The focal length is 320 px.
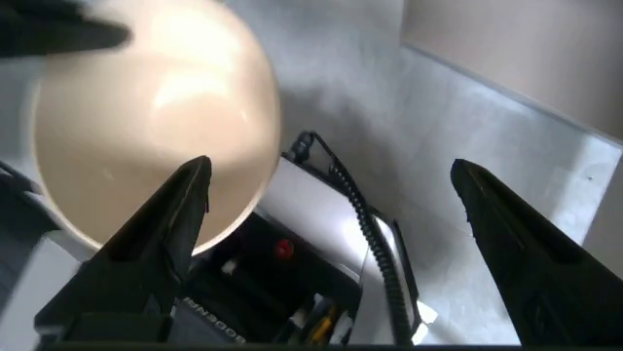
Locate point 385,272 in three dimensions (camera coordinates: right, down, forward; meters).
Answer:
(0.104, 0.135, 0.436)

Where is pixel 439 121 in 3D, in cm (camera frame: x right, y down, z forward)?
(26.2, -10.3, 64.6)

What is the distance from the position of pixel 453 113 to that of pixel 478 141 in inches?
2.90

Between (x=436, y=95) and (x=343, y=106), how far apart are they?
18.9 cm

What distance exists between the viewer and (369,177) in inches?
26.97

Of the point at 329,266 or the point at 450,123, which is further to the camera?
the point at 450,123

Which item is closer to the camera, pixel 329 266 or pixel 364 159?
pixel 329 266

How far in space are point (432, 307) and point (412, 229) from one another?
0.544 ft

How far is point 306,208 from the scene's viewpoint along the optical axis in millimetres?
474

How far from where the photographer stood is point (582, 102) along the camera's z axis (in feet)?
1.471

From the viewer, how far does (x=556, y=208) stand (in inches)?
23.58

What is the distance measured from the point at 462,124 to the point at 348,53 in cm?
27.8

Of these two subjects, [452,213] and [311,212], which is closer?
[311,212]

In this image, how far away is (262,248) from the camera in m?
0.501

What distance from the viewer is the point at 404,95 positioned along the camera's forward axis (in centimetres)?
66.1

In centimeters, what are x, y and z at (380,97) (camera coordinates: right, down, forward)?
(14.8, -15.8, 67.3)

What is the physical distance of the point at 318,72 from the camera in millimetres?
704

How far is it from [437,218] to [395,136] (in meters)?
0.189

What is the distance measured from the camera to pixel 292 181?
0.479 metres

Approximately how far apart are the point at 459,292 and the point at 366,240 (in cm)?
33.7

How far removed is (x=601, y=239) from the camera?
1.564 ft
